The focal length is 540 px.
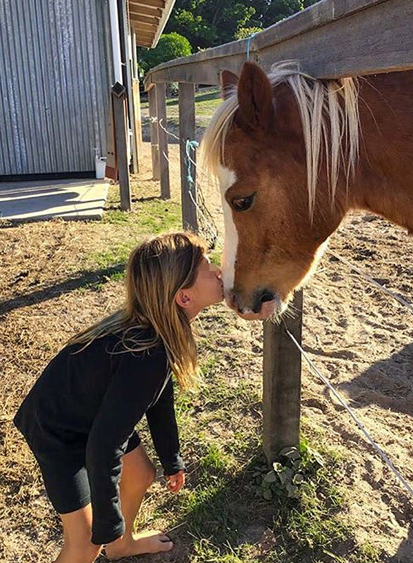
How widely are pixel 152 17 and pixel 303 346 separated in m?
13.3

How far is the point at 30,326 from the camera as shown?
4051 millimetres

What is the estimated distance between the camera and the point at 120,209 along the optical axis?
24.7ft

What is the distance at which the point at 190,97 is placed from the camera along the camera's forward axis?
207 inches

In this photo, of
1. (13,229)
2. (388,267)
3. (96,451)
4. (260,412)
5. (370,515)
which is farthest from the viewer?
(13,229)

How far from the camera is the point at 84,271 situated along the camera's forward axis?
5.21m

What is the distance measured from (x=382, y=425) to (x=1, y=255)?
4298 millimetres

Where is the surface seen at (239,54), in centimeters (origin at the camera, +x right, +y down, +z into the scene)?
(15, -106, 254)

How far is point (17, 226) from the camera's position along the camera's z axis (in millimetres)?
6719

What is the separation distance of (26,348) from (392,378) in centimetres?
237

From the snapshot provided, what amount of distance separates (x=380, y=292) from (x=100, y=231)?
3.47m

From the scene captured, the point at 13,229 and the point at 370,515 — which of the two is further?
the point at 13,229

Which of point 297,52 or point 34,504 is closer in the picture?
point 297,52

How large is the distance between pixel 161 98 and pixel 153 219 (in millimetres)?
2341

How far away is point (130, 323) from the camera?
1839 mm

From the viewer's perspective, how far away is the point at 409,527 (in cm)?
213

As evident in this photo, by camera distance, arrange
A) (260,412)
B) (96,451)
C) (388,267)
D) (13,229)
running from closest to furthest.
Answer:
(96,451) < (260,412) < (388,267) < (13,229)

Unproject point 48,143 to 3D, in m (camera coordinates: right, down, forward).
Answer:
(-2.86, -2.49, 9.82)

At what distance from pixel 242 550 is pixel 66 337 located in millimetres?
2231

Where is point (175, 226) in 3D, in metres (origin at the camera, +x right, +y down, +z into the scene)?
(-0.39, -0.67, 6.70)

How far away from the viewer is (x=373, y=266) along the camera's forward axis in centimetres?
499

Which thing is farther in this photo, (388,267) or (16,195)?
(16,195)

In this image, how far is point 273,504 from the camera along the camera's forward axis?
2.27 m
